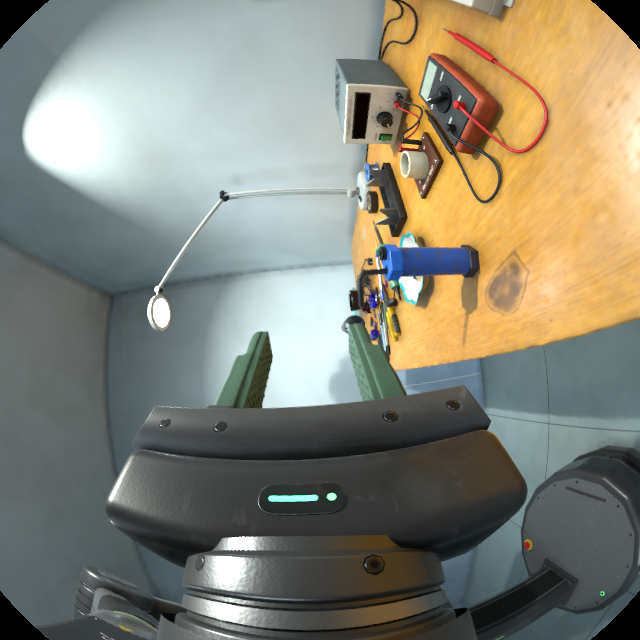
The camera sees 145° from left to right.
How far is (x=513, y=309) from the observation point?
0.175m

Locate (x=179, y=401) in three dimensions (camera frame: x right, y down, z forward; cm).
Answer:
(-83.3, 48.3, 128.6)

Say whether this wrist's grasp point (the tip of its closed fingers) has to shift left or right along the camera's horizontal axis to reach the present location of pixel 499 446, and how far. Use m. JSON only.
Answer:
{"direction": "right", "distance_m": 0.054}

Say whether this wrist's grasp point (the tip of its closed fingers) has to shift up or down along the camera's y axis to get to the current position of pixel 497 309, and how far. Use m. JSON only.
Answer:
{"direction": "up", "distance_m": 0.024}

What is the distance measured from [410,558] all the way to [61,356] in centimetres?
183.0

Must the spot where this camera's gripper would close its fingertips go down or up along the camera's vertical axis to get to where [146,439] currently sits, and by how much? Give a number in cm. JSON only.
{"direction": "down", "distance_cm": 2.3}

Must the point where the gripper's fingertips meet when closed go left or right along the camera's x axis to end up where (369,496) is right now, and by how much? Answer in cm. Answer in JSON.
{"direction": "right", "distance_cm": 1.7}

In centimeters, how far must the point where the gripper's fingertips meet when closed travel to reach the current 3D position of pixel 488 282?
18.6

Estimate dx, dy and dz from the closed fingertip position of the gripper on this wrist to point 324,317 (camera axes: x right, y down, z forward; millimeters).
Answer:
(31, -27, 1213)

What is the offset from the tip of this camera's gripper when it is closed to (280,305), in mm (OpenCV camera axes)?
(-214, -95, 1236)

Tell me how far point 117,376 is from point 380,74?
200.2cm

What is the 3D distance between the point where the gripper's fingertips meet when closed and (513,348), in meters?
0.178

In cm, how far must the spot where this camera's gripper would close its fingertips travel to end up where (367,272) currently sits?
10.7

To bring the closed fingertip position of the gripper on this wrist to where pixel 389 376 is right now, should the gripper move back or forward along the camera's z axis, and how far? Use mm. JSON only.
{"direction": "back", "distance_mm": 58}

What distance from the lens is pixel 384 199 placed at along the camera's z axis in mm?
492

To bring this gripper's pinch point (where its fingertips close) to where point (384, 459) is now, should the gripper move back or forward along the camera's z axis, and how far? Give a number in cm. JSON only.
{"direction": "back", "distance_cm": 11.0}

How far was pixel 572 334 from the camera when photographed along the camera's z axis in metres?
0.108

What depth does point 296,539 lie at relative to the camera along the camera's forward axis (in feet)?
0.107

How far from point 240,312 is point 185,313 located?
14.75 inches

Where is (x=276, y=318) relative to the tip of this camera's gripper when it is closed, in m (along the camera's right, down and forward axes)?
(-0.234, -0.022, 1.220)
